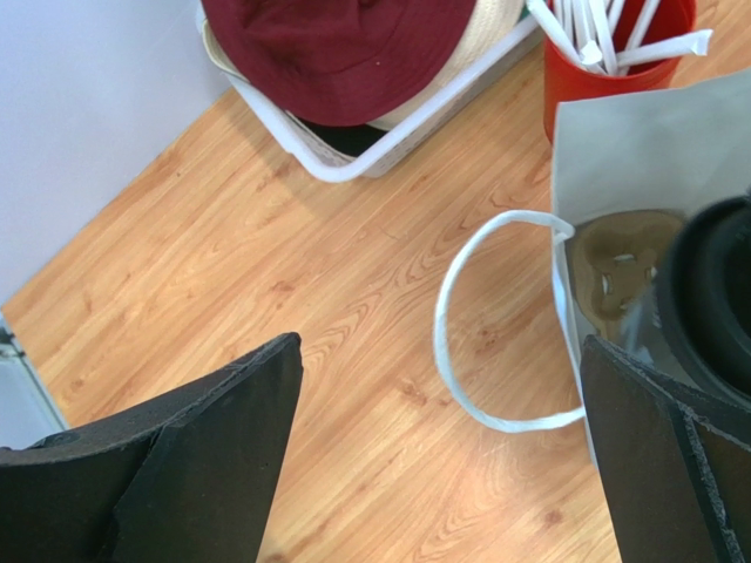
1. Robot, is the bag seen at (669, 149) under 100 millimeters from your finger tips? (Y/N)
N
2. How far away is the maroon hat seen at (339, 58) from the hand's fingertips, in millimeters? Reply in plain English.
Straight-line range from the fingertips to the maroon hat seen at (339, 58): 335 millimeters.
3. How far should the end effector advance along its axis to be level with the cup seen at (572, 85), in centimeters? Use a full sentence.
Looking down the gripper's axis, the fingertips are behind the cup seen at (572, 85) by 28.0 centimeters.
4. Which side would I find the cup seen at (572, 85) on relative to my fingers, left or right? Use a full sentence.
Compared with the jaws, the cup seen at (572, 85) is off to the right.
